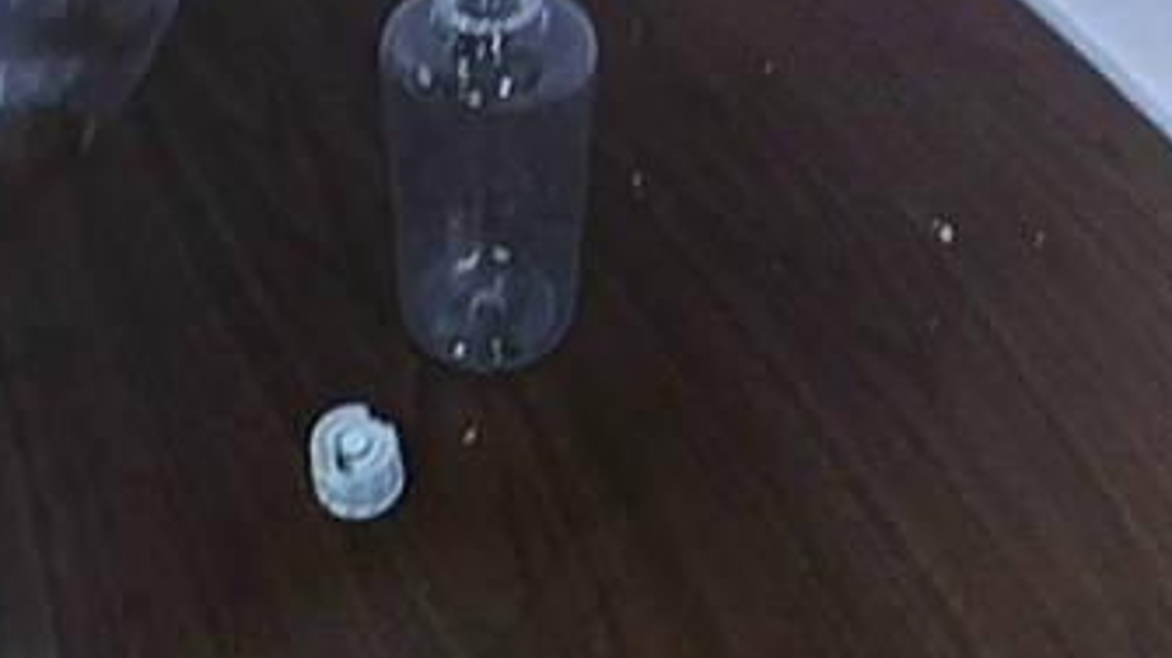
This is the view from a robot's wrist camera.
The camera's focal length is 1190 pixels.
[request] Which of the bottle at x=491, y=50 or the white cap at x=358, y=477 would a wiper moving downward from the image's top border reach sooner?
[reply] the bottle
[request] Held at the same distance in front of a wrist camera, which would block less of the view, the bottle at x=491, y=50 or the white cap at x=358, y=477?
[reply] the white cap
